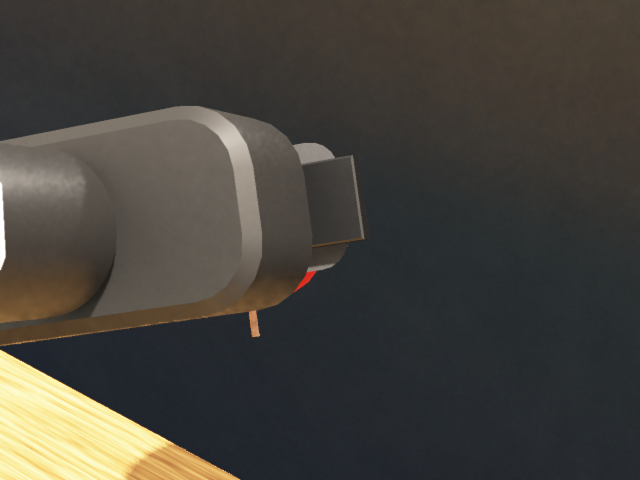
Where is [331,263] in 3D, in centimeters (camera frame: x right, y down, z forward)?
(0.3, 0.6, 36.2)

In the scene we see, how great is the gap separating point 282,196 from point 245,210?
0.019 meters

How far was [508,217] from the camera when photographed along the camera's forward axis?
0.751 metres

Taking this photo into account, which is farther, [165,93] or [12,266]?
[165,93]

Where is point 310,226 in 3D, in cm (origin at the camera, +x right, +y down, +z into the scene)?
(-0.2, -0.3, 35.3)

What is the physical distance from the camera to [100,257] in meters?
0.321

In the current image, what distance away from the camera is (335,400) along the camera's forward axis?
35.68 inches

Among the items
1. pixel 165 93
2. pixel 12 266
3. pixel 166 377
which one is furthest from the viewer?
pixel 166 377

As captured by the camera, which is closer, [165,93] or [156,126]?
[156,126]

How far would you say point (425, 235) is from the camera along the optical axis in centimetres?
79.5

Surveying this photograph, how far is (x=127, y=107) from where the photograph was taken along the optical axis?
3.026 ft

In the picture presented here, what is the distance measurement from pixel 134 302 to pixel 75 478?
29.6 centimetres

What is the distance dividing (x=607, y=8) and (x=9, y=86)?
49.7 cm

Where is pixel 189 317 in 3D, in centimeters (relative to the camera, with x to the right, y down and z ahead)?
(-3.1, 1.8, 32.7)

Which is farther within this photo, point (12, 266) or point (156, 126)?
point (156, 126)

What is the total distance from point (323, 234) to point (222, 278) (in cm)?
4.4

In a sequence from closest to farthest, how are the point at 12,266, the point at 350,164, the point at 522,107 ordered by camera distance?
the point at 12,266 → the point at 350,164 → the point at 522,107

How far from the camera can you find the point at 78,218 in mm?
310

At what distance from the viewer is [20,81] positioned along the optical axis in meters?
0.988

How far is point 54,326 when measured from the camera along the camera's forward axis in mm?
337

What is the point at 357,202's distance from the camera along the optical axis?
35.3 cm
